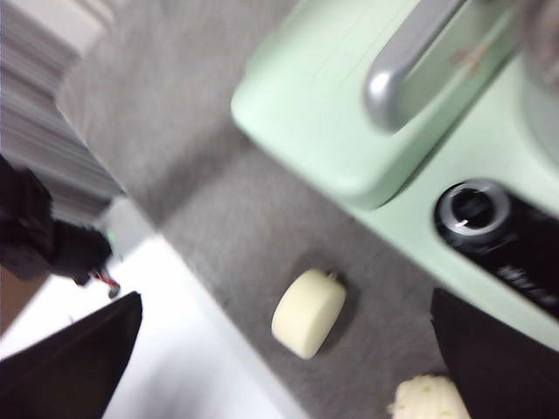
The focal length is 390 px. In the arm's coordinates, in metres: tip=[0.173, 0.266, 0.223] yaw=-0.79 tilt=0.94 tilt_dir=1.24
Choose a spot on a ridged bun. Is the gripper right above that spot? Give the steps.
Ridged bun: at (428, 401)
Spot straight below the gripper: (430, 355)
Error right in the picture ≈ 0.000 m
Error up in the picture ≈ -0.028 m
Picture right, in the arm's axes = (cos(yaw), sin(yaw)) = (cos(-0.79), sin(-0.79)) = (0.704, -0.710)
Picture up, in the arm's axes = (-sin(yaw), cos(yaw)) = (0.710, 0.704)
Move = error right · picture right + error up · picture up = 0.000 · (0.704, -0.710) + (-0.028) · (0.710, 0.704) = (-0.020, -0.020) m
Target = tip + move = (0.173, 0.266) + (-0.020, -0.020) = (0.153, 0.246) m
Length of the move = √((-0.020)² + (-0.020)²) = 0.028 m
Lined up (within 0.02 m)? 0.028 ≥ 0.02, so no
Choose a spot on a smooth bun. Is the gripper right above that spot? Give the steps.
Smooth bun: at (307, 312)
Spot straight below the gripper: (430, 355)
Error right in the picture ≈ -0.074 m
Error up in the picture ≈ 0.028 m
Picture right, in the arm's axes = (cos(yaw), sin(yaw)) = (cos(-0.79), sin(-0.79)) = (0.704, -0.710)
Picture up, in the arm's axes = (-sin(yaw), cos(yaw)) = (0.710, 0.704)
Move = error right · picture right + error up · picture up = -0.074 · (0.704, -0.710) + 0.028 · (0.710, 0.704) = (-0.032, 0.072) m
Target = tip + move = (0.173, 0.266) + (-0.032, 0.072) = (0.141, 0.338) m
Length of the move = √((-0.032)² + 0.072²) = 0.079 m
Lined up (within 0.02 m)? 0.079 ≥ 0.02, so no
